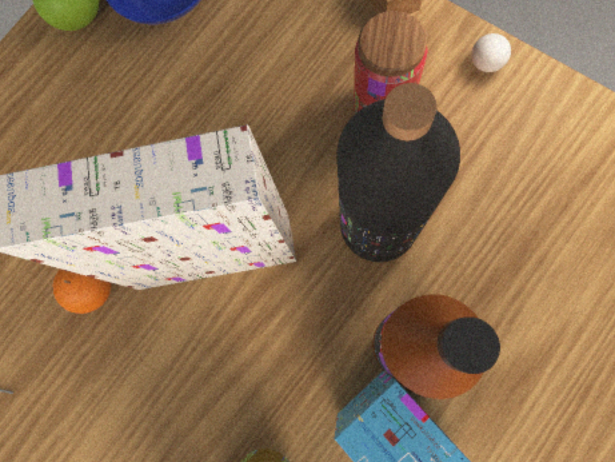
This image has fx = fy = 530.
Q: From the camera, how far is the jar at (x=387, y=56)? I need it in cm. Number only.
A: 50.4
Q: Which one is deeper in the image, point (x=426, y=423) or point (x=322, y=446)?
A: point (x=322, y=446)
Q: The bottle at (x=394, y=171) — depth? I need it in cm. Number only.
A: 35.2
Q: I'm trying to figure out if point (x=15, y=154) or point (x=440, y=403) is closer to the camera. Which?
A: point (x=440, y=403)
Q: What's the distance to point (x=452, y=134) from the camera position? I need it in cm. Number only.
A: 37.9
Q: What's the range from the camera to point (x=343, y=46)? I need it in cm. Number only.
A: 66.7
